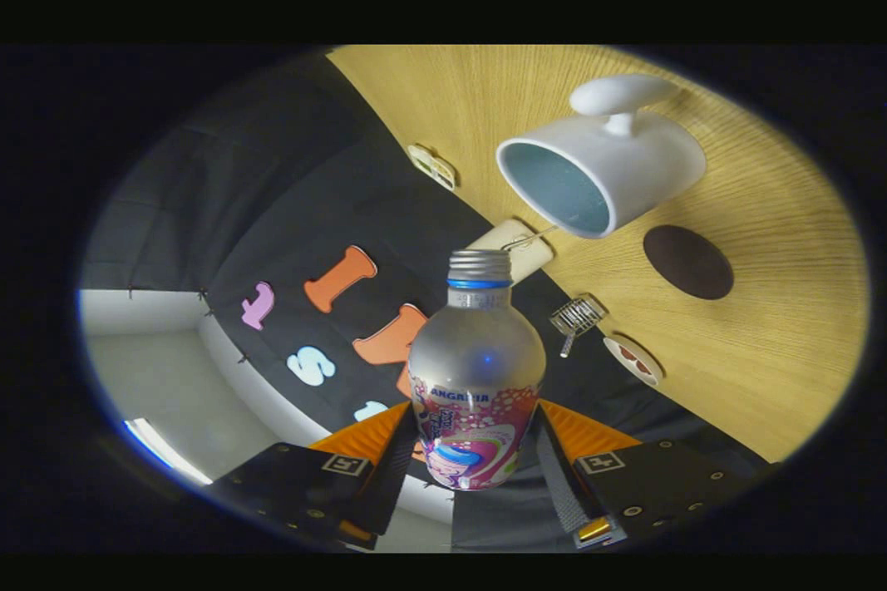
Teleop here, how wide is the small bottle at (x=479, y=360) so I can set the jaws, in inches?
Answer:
About 2.2in, judging by the image.
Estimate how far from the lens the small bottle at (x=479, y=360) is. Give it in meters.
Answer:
Roughly 0.099m from the viewpoint.
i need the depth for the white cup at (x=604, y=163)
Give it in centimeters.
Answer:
Its depth is about 6.8cm.
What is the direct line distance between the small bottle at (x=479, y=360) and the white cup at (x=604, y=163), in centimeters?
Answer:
9.2cm or so.
